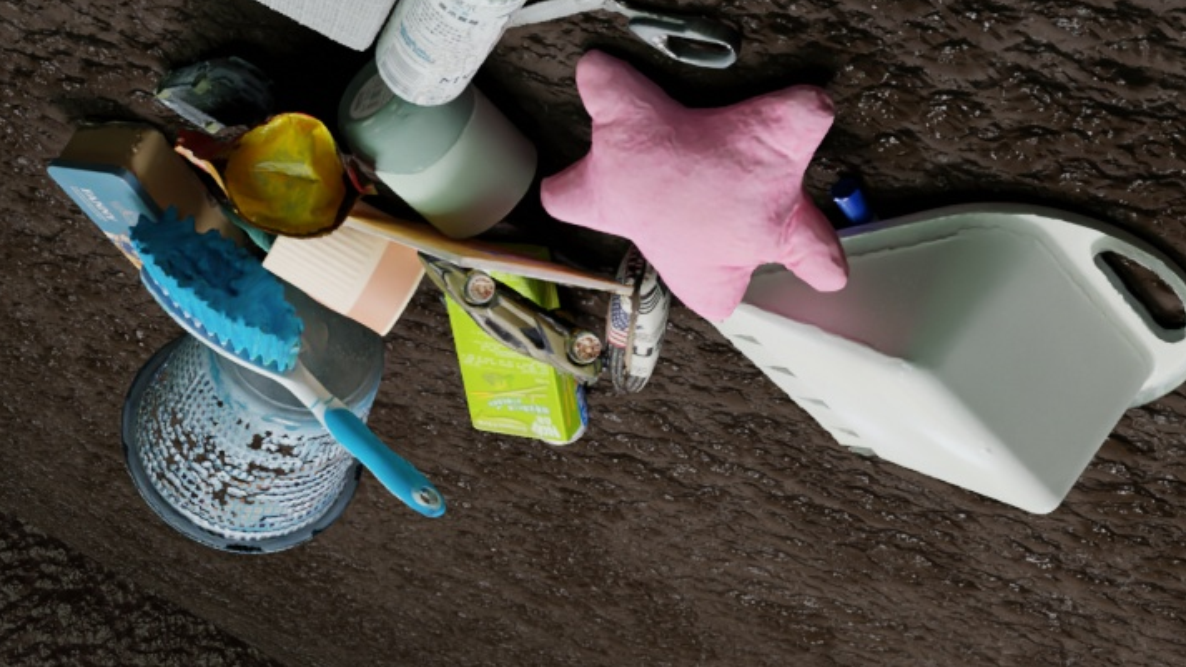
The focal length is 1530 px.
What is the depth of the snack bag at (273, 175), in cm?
98.6
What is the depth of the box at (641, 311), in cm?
105.8
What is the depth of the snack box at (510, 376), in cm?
114.0
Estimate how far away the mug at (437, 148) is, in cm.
95.4
